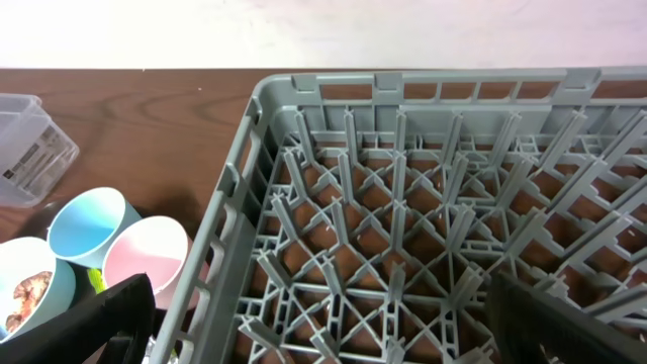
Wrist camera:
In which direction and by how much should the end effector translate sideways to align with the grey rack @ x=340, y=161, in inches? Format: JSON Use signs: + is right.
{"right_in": 0.7}
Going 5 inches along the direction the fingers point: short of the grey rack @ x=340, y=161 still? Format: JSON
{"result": true}
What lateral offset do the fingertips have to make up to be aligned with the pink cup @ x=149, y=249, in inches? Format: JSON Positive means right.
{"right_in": -6.0}
